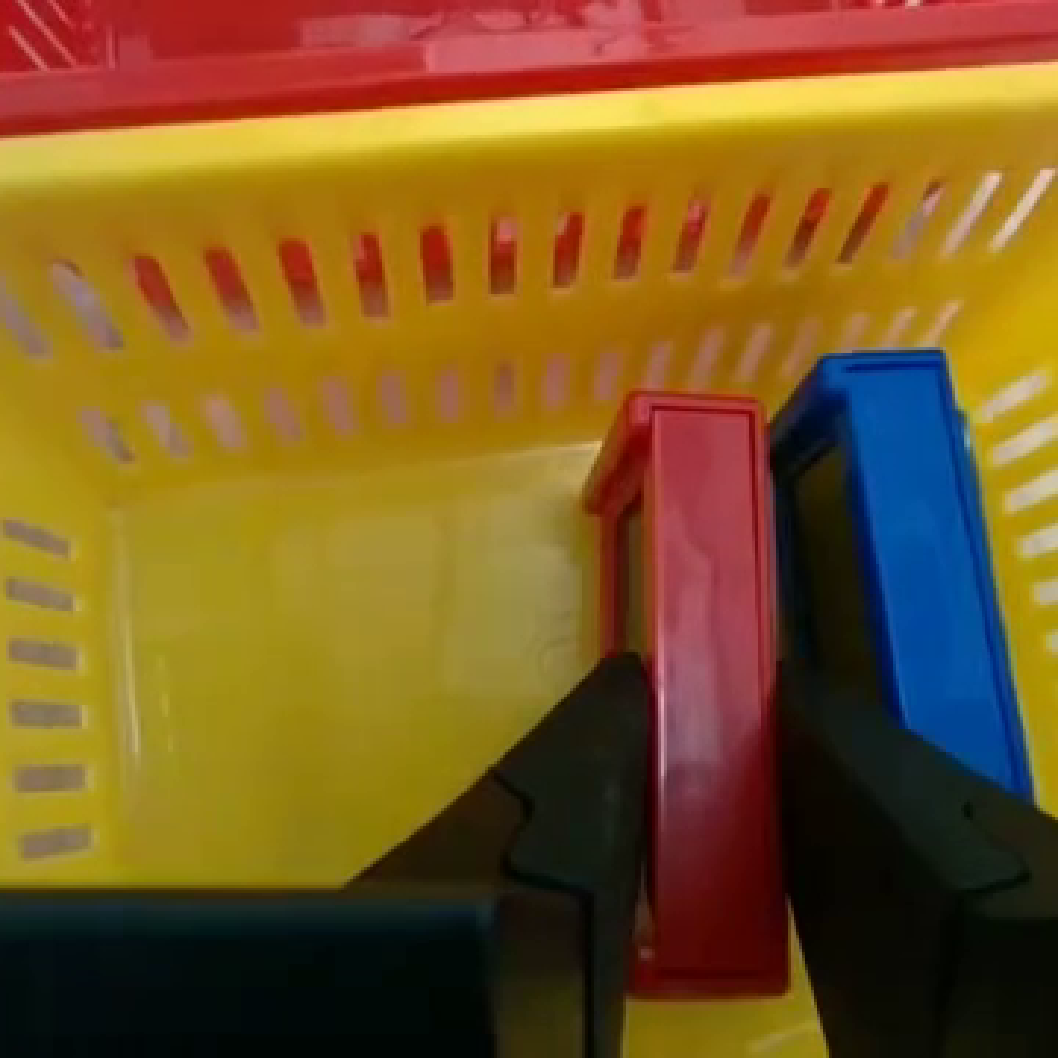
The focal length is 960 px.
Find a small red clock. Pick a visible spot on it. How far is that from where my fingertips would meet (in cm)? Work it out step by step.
Where the fingertips would meet: pixel (710, 697), depth ≈ 10.9 cm
Small red clock: pixel (680, 474), depth ≈ 10.3 cm
Forward = object depth - fingertip depth = 10.3 - 10.9 = -0.6 cm
Right of the fingertips ≈ -0.4 cm
Down from the fingertips ≈ -2.5 cm
Distance = √(forward² + right² + down²) = √((-0.6)² + (-0.4)² + (-2.5)²) = 2.6 cm
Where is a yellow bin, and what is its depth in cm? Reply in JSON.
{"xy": [151, 395], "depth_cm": 11.0}
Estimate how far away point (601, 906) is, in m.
0.065
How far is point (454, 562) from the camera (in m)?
0.133
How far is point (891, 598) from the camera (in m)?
0.105
